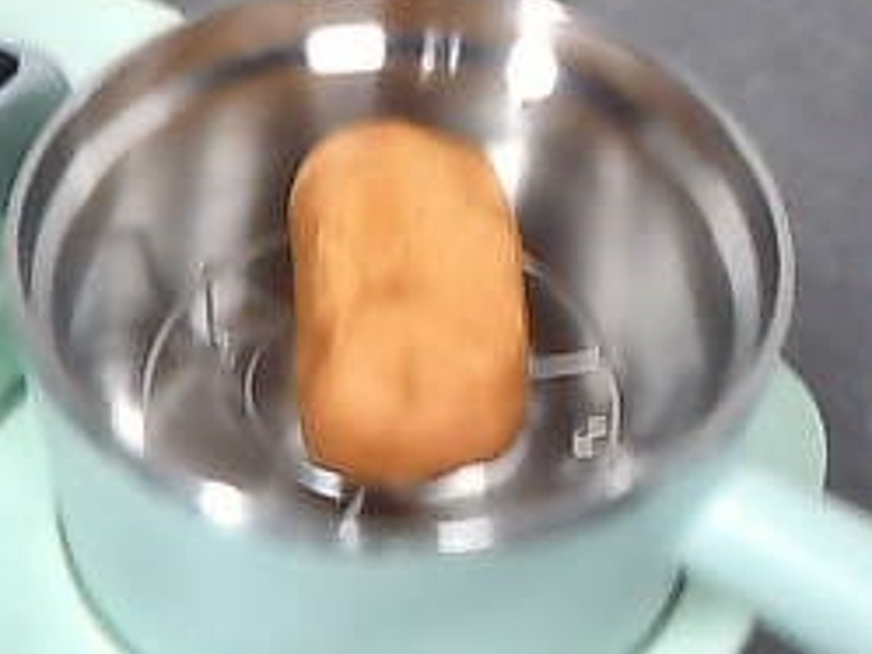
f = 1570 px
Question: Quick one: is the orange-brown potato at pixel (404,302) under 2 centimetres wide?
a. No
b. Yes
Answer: a

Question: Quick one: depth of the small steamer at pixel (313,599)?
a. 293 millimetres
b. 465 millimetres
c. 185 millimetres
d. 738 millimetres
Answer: a

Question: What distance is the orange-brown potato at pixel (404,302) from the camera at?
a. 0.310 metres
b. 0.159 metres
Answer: a

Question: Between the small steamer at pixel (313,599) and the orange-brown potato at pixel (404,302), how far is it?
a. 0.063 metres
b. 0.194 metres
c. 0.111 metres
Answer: a

